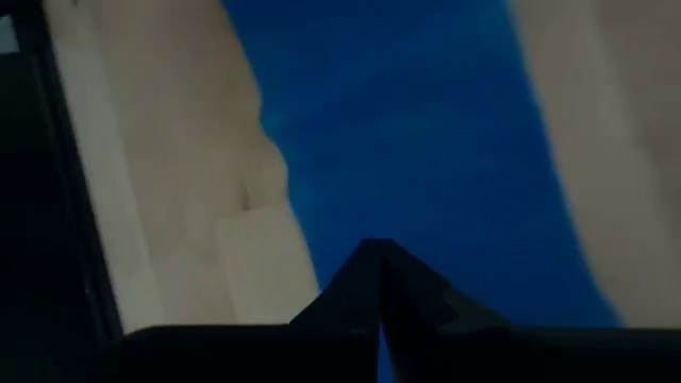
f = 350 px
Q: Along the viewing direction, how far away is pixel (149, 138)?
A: about 17.6 cm
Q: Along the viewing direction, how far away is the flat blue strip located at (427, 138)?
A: about 13.4 cm
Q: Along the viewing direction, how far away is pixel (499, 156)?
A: about 12.7 cm
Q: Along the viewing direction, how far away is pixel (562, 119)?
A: about 12.1 cm
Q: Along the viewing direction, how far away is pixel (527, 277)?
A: about 12.6 cm
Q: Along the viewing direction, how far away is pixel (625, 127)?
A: about 11.6 cm
